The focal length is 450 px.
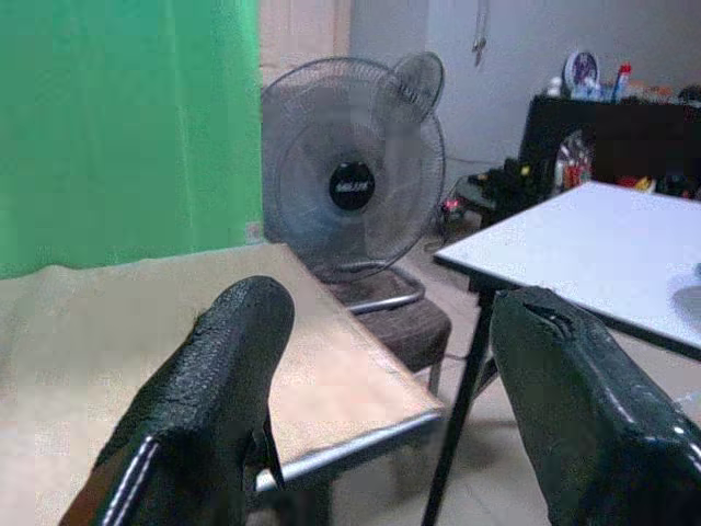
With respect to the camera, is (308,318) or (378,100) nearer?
(308,318)

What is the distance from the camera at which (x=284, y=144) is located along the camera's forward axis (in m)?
0.75

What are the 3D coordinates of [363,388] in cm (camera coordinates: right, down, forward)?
(0.6, 8.7, 31.1)

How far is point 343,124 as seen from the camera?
0.78 meters

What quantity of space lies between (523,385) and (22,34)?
0.47 metres

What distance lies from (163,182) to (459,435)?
570mm

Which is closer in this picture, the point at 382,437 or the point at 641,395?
the point at 641,395

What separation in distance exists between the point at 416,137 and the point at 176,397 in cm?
84.1

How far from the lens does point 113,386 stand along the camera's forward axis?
300 millimetres

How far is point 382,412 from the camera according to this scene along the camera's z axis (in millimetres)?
291

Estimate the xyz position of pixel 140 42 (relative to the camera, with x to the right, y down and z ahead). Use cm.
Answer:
(-19.8, -20.5, 40.8)

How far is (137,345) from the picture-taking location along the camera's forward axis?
343mm

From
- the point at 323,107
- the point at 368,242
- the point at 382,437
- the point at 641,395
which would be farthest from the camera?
the point at 368,242

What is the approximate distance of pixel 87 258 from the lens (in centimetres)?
45.1

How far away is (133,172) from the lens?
0.44 meters

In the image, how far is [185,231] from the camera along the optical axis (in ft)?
1.60

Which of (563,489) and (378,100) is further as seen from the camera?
(378,100)

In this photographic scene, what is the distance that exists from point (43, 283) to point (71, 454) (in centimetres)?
23.6

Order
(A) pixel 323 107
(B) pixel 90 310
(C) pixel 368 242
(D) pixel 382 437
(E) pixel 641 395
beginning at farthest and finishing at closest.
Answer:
1. (C) pixel 368 242
2. (A) pixel 323 107
3. (B) pixel 90 310
4. (D) pixel 382 437
5. (E) pixel 641 395

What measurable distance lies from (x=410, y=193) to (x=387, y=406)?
62.9cm

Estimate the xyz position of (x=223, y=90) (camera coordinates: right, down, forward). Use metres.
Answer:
(-0.134, -0.178, 0.456)

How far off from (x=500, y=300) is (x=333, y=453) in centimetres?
19.5

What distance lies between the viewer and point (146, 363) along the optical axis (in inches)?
12.80
